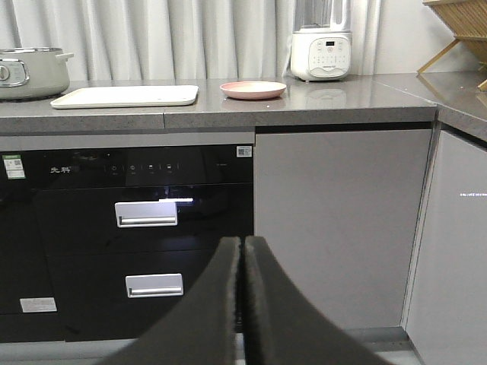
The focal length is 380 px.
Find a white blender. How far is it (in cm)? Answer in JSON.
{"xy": [322, 38], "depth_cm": 128.1}
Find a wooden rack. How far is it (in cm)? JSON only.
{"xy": [464, 15], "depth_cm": 123.6}
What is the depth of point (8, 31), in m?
1.439
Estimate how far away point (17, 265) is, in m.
1.070
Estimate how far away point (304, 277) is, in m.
1.129
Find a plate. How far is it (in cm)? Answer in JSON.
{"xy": [254, 93], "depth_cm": 102.3}
